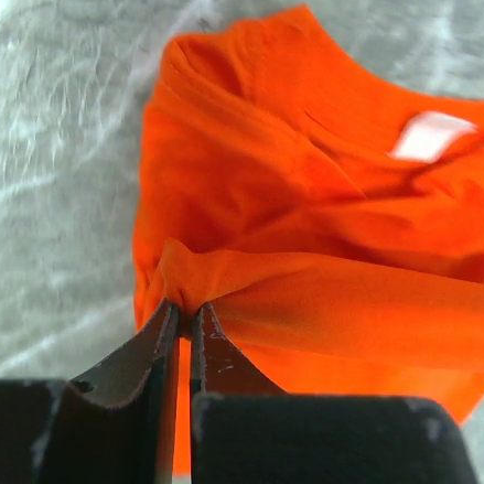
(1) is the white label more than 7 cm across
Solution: No.
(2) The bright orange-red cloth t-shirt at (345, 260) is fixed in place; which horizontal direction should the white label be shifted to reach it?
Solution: Left.
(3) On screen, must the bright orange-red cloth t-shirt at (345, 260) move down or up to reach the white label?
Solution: Up.
